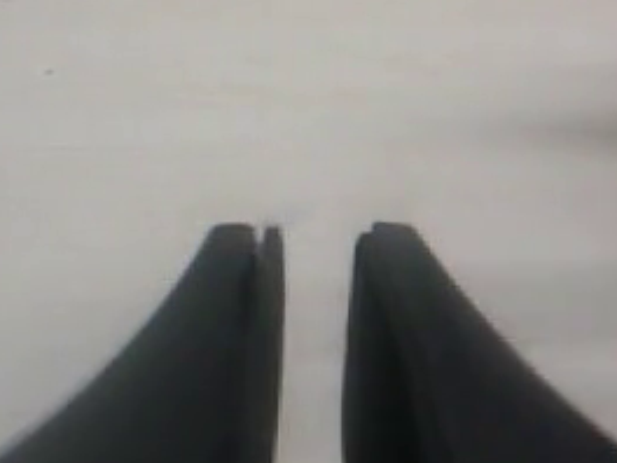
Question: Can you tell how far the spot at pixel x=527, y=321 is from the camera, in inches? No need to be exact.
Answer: about 14 in

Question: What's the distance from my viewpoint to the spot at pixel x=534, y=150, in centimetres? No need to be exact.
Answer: about 43 cm

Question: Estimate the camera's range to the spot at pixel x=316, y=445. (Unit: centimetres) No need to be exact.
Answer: about 34 cm

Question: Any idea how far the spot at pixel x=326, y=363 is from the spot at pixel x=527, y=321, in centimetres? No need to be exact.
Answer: about 6 cm

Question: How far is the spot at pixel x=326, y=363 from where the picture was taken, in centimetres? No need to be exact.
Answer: about 36 cm

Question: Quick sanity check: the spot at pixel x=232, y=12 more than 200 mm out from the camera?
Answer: yep

